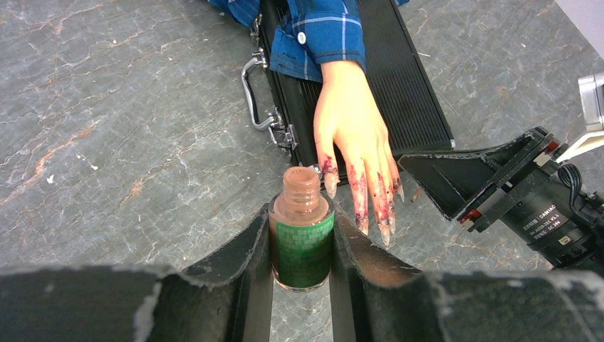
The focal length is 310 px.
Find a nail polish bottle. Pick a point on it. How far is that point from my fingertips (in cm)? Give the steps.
Where the fingertips would meet: pixel (302, 210), depth ≈ 14.9 cm
Nail polish bottle: pixel (300, 208), depth ≈ 10.5 cm
Forward = object depth − fingertip depth = 10.5 − 14.9 = -4.4 cm
Right of the fingertips ≈ 0.0 cm
Down from the fingertips ≈ -0.6 cm
Total distance = √(forward² + right² + down²) = √((-4.4)² + 0.0² + (-0.6)²) = 4.4 cm
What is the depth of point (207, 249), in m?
0.362
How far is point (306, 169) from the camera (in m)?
0.109
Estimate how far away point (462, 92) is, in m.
0.499
